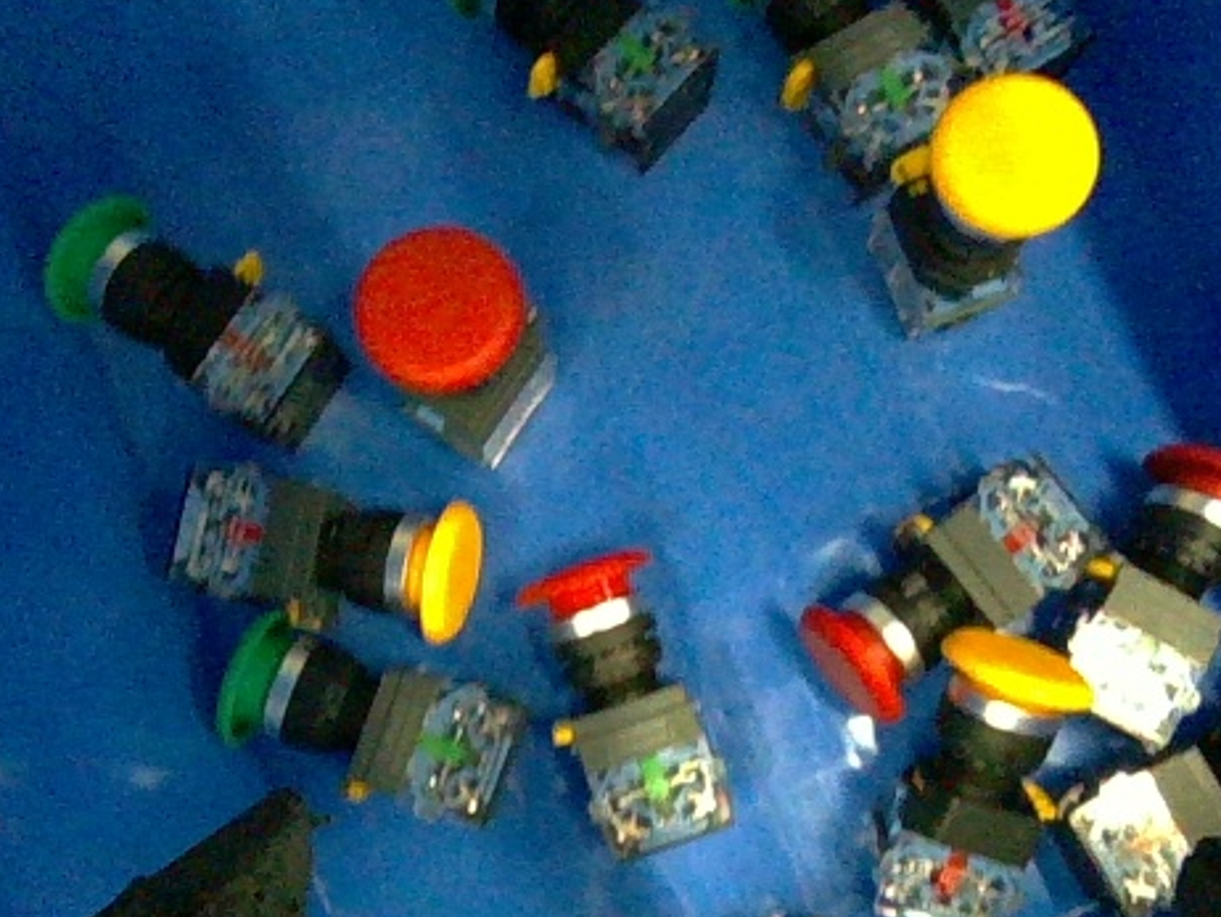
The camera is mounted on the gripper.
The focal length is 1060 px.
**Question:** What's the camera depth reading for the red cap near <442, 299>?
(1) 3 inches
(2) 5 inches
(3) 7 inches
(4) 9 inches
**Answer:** 4

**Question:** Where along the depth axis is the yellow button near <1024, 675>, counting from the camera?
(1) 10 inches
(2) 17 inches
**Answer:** 1

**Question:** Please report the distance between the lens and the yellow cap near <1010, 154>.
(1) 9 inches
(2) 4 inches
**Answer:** 1

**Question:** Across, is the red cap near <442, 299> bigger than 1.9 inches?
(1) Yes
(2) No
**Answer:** 2

